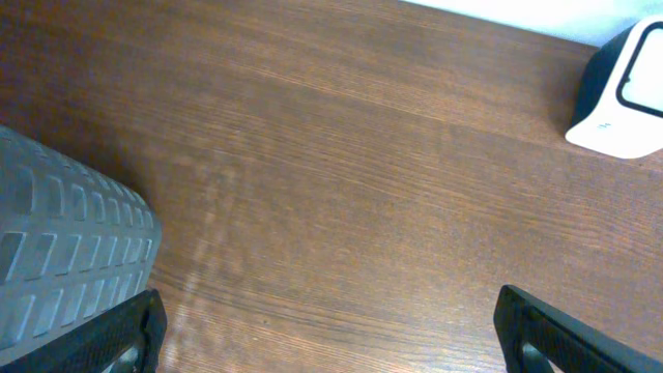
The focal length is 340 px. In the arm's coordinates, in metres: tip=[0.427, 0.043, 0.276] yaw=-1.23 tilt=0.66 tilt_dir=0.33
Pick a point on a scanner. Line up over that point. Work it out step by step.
Scanner: pixel (622, 93)
Spot straight below the gripper: (328, 269)
Offset right in the image ≈ 0.300 m
Offset up in the image ≈ 0.182 m
Image right, in the arm's axes = (cos(yaw), sin(yaw)) = (cos(-1.23), sin(-1.23)) = (0.334, -0.942)
Image up, in the arm's axes = (-sin(yaw), cos(yaw)) = (0.942, 0.334)
Move = offset right · image right + offset up · image up = 0.300 · (0.334, -0.942) + 0.182 · (0.942, 0.334) = (0.272, -0.222) m
New position = tip + move = (0.427, 0.043) + (0.272, -0.222) = (0.699, -0.179) m
Distance to move = √(0.272² + (-0.222)²) = 0.351 m
Lined up before moving (within 0.02 m)? 0.351 ≥ 0.02, so no
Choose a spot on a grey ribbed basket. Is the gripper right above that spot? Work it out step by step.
Grey ribbed basket: pixel (62, 249)
Spot straight below the gripper: (328, 269)
Offset right in the image ≈ -0.168 m
Offset up in the image ≈ 0.016 m
Image right, in the arm's axes = (cos(yaw), sin(yaw)) = (cos(-1.23), sin(-1.23)) = (0.334, -0.942)
Image up, in the arm's axes = (-sin(yaw), cos(yaw)) = (0.942, 0.334)
Move = offset right · image right + offset up · image up = -0.168 · (0.334, -0.942) + 0.016 · (0.942, 0.334) = (-0.041, 0.164) m
New position = tip + move = (0.427, 0.043) + (-0.041, 0.164) = (0.386, 0.207) m
Distance to move = √((-0.041)² + 0.164²) = 0.169 m
Lined up (within 0.02 m)? 0.169 ≥ 0.02, so no
